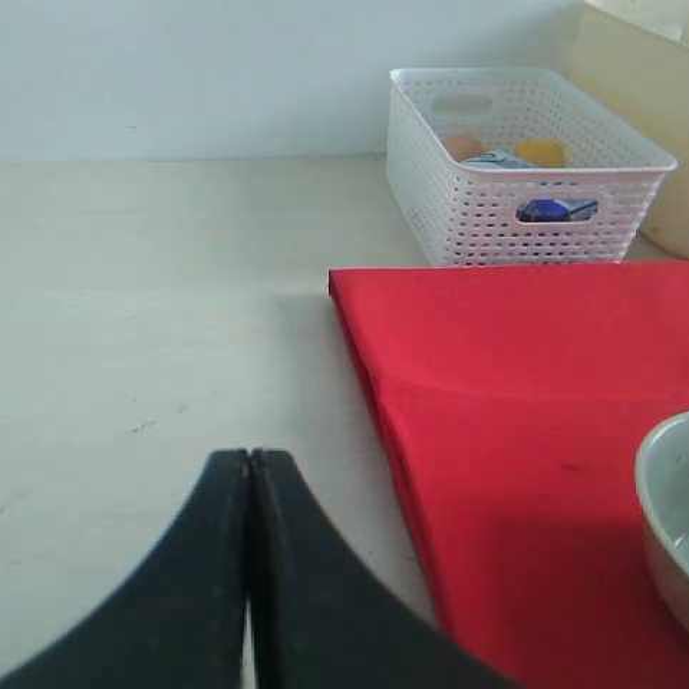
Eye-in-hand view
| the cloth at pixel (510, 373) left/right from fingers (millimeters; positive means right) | 145 |
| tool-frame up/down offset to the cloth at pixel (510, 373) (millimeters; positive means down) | 100 |
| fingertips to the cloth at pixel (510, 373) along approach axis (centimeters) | 26.1 |
